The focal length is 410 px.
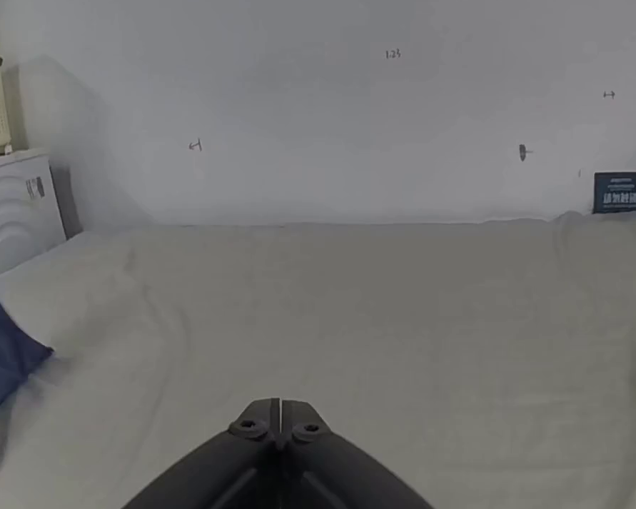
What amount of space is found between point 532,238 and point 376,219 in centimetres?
45.6

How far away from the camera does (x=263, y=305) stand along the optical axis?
0.687m

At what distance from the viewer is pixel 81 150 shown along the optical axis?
1.372 metres

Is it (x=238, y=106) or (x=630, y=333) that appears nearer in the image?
(x=630, y=333)

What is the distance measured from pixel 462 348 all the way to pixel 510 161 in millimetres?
714

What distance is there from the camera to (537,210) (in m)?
1.048

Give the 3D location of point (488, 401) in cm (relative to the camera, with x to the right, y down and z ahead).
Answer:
(19.4, 16.7, 41.9)

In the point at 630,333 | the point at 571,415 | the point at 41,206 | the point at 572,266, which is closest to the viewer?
the point at 571,415

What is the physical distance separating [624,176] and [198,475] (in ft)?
4.209

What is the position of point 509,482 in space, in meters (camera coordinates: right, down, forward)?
(0.180, 0.211, 0.315)

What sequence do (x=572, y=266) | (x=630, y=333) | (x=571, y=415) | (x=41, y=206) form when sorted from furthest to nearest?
(x=41, y=206) > (x=572, y=266) > (x=630, y=333) > (x=571, y=415)

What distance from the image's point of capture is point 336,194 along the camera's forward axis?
1179 mm

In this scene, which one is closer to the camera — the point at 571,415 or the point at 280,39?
the point at 571,415

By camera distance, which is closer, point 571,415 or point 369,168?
point 571,415

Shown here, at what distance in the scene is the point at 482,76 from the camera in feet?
3.169

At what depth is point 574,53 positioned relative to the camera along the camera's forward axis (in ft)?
2.867

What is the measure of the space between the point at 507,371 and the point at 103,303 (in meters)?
0.711

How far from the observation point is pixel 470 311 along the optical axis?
60.7 cm

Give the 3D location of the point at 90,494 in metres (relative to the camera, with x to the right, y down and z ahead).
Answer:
(-0.222, 0.249, 0.322)

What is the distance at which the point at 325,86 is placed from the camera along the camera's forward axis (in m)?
1.077

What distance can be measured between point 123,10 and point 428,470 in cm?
151.8

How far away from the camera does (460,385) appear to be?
1.486 feet

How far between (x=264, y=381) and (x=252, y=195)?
0.840 meters
